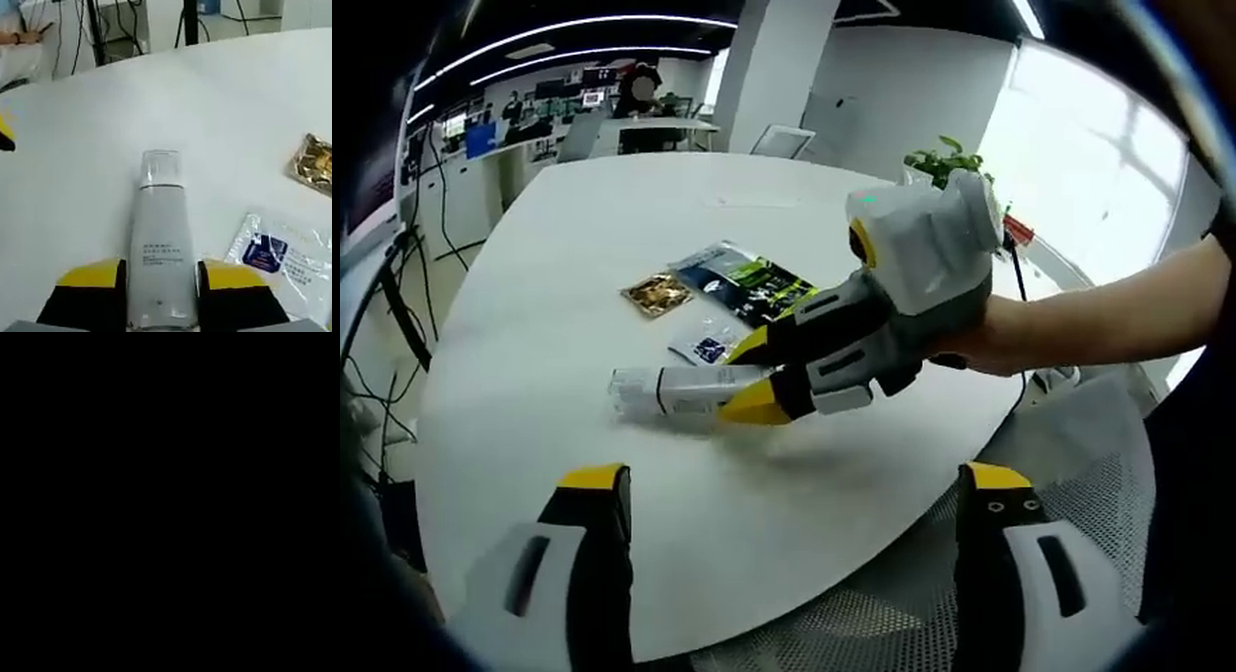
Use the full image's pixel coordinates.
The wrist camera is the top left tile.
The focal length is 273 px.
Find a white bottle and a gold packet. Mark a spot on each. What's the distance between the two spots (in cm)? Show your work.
White bottle: at (158, 238), depth ≈ 11.7 cm
Gold packet: at (330, 166), depth ≈ 19.3 cm
Difference across the image ≈ 14.0 cm
Depth difference = 19.3 - 11.7 = 7.6 cm
Distance = √(difference across the image² + depth difference²) = √(14.0² + 7.6²) = 15.9 cm
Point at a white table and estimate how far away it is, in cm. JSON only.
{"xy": [297, 110], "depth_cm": 26.4}
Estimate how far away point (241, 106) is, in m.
0.277
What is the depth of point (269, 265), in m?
0.139
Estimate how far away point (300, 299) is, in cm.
11.9
